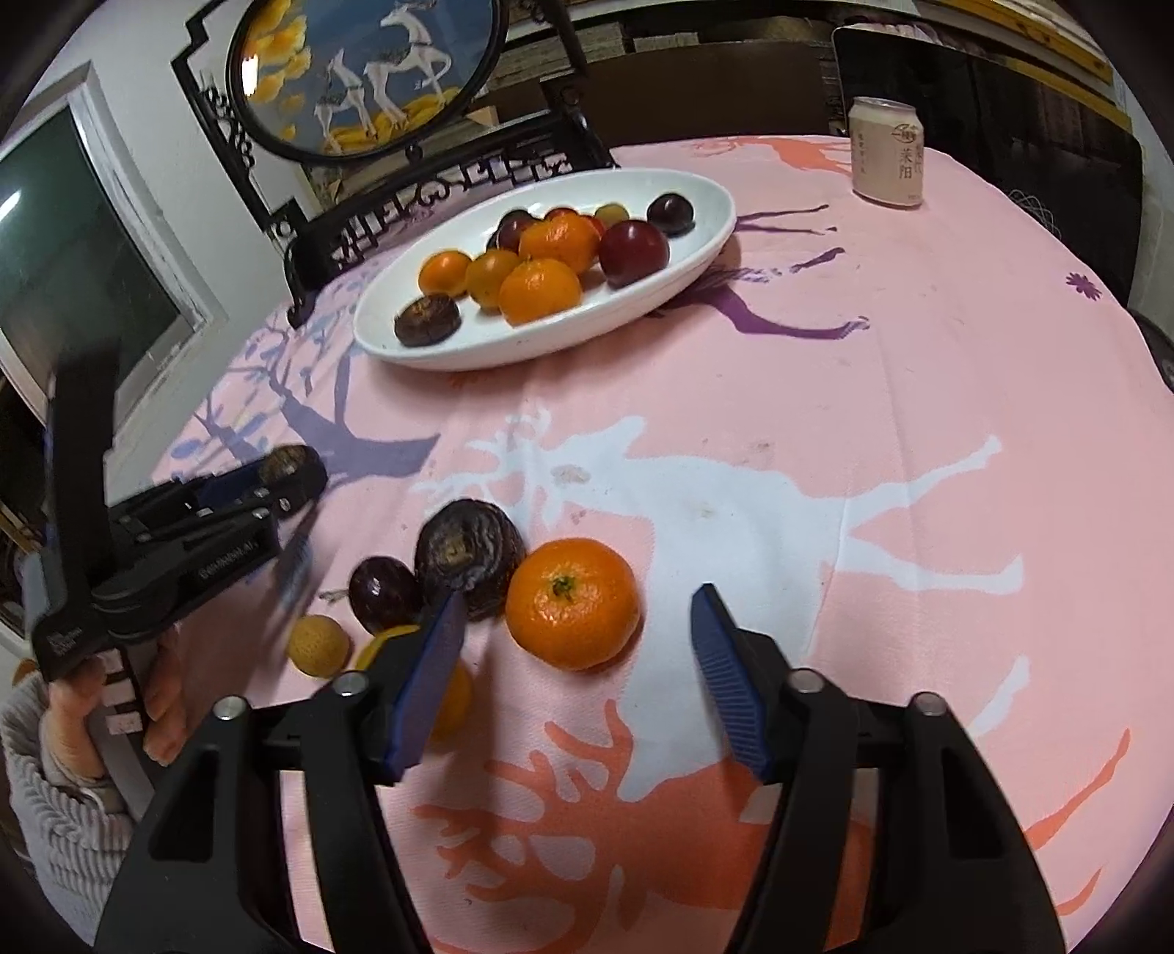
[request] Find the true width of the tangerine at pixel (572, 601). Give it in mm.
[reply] That'd be about 36 mm.
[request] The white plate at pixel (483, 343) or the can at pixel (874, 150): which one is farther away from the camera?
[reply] My answer is the can.
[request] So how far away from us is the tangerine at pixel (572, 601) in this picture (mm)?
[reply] 114 mm, roughly.
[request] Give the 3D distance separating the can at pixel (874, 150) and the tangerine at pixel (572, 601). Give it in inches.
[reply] Roughly 14.9 in in a straight line.
